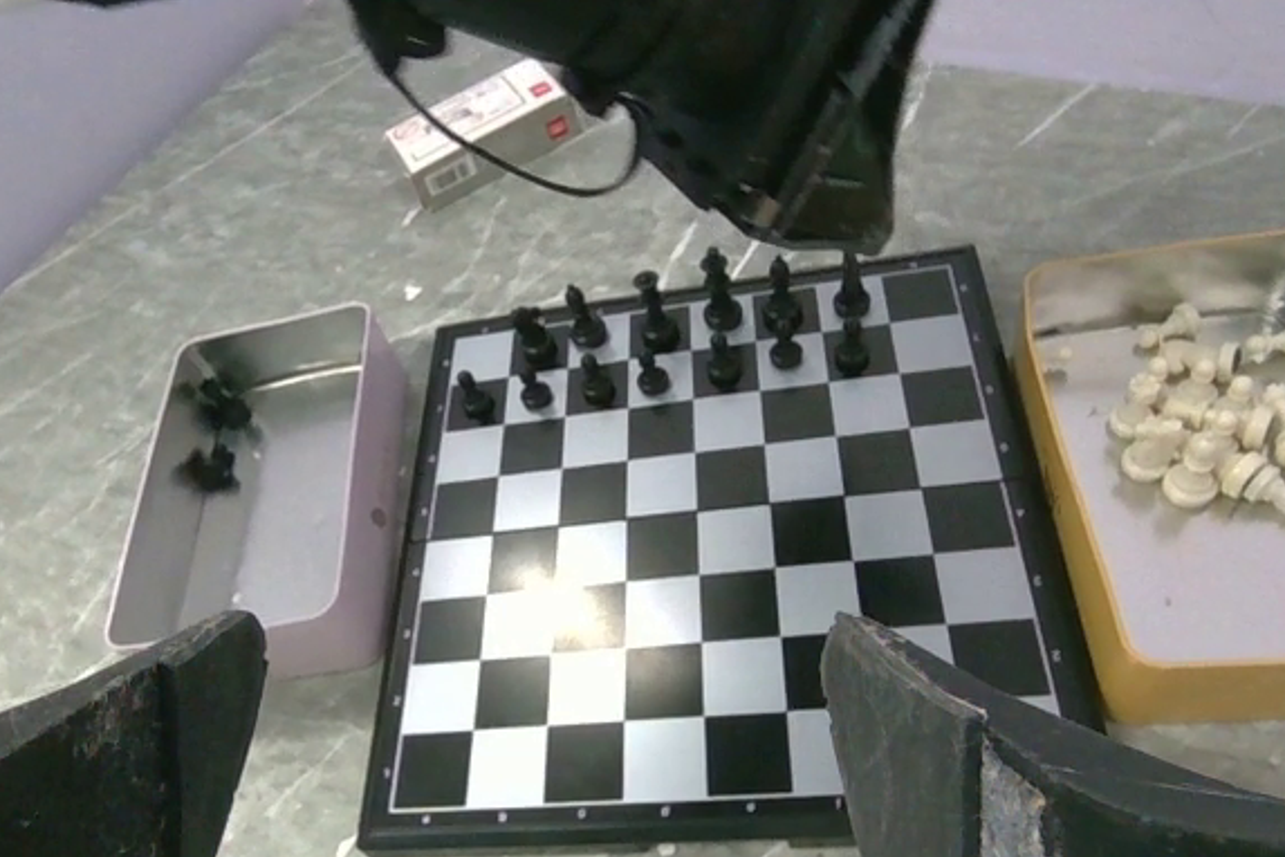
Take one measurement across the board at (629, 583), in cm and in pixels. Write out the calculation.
Real size ~ 27.9 cm
Endpoints: (394, 618), (1049, 522)
Size in the image = sqrt((1049 - 394)**2 + (618 - 522)**2) = 662 px
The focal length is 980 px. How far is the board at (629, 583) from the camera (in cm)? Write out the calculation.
Distance from the camera = focal length * real size / size in the image = 980 * 27.9 / 662 = 41.3 cm
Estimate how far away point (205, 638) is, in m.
0.130
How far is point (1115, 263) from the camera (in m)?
0.418
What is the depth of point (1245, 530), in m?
0.380
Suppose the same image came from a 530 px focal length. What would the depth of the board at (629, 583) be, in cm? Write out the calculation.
Distance from the camera = focal length * real size / size in the image = 530 * 27.9 / 662 = 22.3 cm
